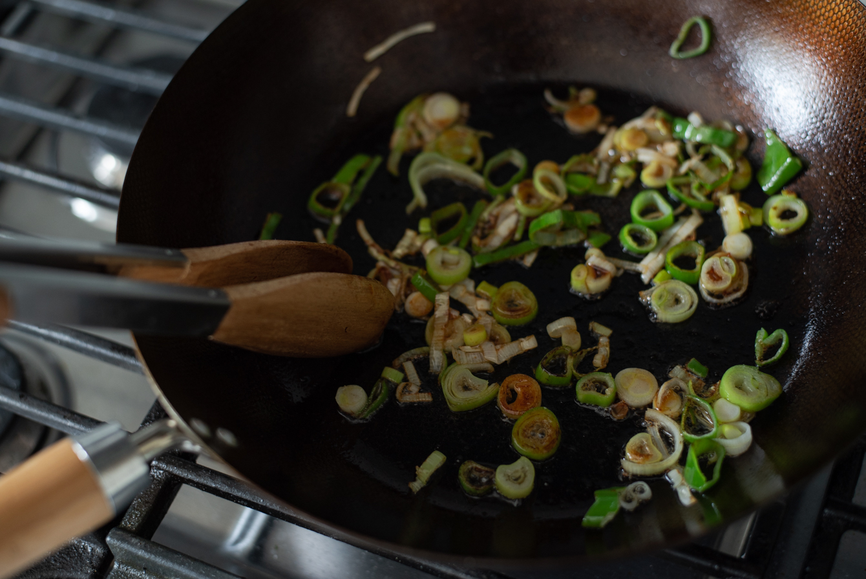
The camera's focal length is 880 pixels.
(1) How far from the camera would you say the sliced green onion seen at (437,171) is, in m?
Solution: 0.322
